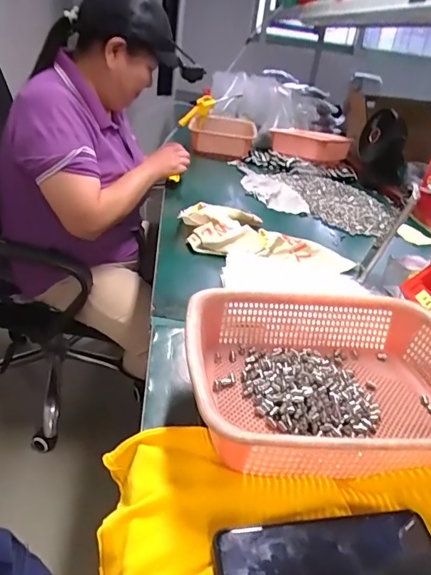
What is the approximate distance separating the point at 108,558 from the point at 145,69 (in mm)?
915

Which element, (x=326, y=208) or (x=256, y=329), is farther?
(x=326, y=208)

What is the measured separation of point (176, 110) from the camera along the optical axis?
216.8cm

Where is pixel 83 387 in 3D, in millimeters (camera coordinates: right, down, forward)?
(-410, 312, 1374)

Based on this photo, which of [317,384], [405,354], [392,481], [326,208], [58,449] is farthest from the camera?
[58,449]

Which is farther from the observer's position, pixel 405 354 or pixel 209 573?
pixel 405 354

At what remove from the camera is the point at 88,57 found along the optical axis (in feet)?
3.00

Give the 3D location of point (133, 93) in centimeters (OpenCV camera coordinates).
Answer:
(-18.2, -43.0, 97.7)

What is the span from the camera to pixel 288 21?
2.10 meters

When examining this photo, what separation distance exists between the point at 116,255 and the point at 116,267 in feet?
0.31

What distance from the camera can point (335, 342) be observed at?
53.7 cm

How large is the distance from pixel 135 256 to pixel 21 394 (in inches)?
26.01

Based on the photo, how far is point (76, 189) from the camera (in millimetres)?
877

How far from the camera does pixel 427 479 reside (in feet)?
1.16

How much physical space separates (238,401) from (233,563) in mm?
159

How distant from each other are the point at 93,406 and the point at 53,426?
0.394 ft

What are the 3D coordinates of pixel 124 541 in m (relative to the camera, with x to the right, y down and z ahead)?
(-0.066, 0.184, 0.319)

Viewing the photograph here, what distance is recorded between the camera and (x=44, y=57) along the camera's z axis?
1029 millimetres

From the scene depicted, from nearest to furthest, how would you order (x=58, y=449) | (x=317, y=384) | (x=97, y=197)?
(x=317, y=384)
(x=97, y=197)
(x=58, y=449)

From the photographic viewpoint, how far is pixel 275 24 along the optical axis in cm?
207.9

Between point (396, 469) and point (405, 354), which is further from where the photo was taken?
point (405, 354)

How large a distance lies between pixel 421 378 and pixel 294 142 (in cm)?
99.2

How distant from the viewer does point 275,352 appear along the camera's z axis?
0.52 meters
